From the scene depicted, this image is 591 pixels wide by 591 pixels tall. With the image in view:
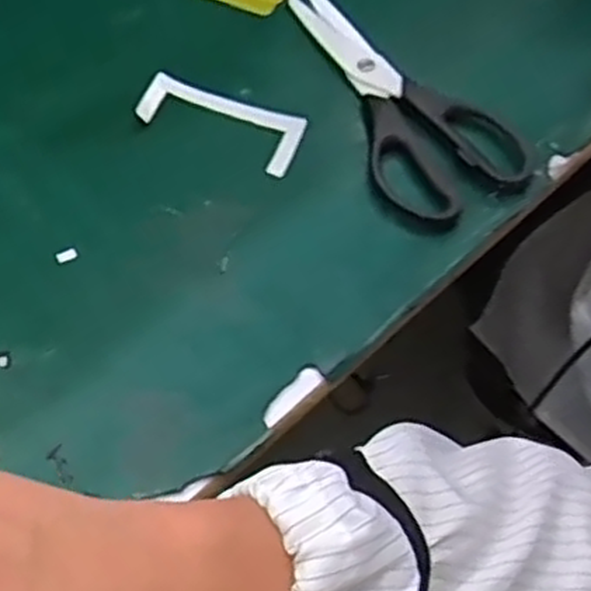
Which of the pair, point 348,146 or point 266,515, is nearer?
point 266,515

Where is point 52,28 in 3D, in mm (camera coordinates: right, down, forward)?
(-154, -169, 529)

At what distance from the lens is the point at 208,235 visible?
1.557ft

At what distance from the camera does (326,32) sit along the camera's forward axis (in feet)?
1.798

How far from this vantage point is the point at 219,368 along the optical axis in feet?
1.435

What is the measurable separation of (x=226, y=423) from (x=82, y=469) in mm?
76

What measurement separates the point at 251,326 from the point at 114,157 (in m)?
0.132

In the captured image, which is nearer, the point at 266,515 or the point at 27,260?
the point at 266,515

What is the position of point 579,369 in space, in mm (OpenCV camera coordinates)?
(236, 66, 767)

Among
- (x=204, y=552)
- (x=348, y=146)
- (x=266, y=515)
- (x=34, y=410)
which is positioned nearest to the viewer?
(x=204, y=552)

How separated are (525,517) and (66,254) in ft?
0.903

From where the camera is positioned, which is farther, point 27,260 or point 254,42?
point 254,42

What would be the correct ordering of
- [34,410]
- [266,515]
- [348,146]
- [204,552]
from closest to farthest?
[204,552]
[266,515]
[34,410]
[348,146]

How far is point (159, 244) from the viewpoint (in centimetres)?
46.9

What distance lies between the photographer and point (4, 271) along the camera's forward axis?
0.447 m

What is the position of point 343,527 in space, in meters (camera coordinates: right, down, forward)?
(0.013, 0.067, 0.243)

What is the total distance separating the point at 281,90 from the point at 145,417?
22.4 centimetres

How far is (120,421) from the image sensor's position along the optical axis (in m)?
0.415

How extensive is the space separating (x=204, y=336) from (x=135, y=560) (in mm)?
243

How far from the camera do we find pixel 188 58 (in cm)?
52.7

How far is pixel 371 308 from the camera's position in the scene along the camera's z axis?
46.4 centimetres

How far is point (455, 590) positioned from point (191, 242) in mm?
256

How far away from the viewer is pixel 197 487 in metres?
0.402
